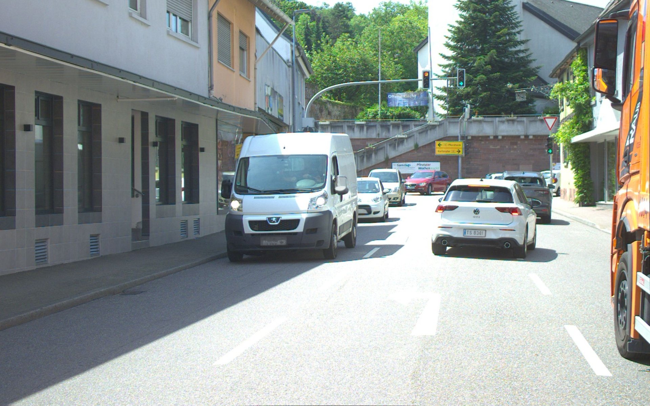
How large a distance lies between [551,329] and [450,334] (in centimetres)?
120

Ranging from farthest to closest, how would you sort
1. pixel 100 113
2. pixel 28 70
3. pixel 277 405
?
pixel 100 113, pixel 28 70, pixel 277 405

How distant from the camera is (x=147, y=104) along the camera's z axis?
23.4 metres

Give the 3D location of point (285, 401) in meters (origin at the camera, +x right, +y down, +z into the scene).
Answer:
(-0.26, 1.38, 7.93)

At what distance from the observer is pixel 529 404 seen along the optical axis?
8006 mm

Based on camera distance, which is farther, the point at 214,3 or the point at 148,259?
the point at 214,3

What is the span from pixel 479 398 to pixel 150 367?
3.01 meters

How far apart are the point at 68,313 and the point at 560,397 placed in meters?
7.67

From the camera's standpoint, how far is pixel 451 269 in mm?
18365

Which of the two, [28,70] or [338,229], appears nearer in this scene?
[28,70]

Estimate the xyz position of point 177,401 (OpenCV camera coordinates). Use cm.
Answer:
(-100, 139, 802)

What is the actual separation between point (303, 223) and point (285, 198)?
2.22ft

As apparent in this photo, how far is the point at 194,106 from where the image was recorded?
24733 mm

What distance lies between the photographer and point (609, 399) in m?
8.04

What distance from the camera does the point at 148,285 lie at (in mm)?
17307

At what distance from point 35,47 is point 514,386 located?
9128 mm

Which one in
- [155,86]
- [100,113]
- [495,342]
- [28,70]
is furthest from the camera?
[100,113]

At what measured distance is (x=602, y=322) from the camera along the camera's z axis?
1246cm

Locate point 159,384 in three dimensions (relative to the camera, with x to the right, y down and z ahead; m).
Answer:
(-1.26, 1.42, 8.91)

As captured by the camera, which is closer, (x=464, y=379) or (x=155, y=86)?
(x=464, y=379)

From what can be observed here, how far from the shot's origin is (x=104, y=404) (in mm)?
8100

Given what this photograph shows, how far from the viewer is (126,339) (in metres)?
11.4

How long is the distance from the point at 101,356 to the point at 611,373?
14.6 ft
